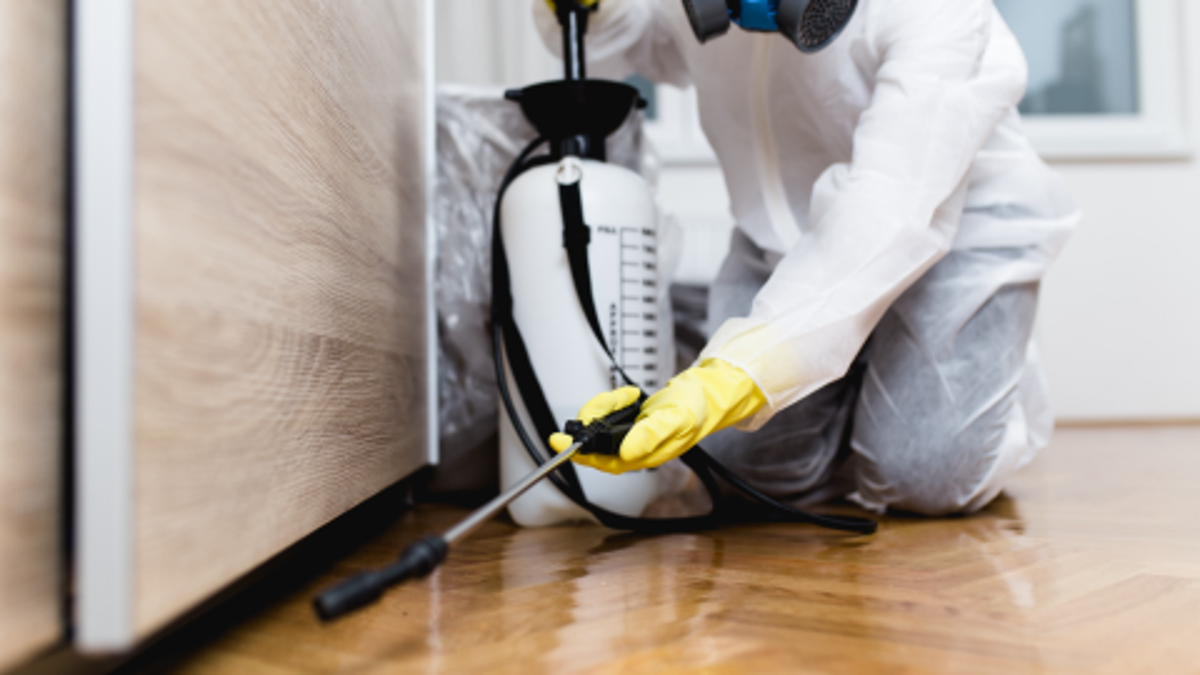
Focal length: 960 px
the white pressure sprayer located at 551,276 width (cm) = 15.3
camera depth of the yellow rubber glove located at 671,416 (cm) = 77.8
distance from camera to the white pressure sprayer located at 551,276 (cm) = 100.9
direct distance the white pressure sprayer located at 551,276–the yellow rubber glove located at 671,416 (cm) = 28.5
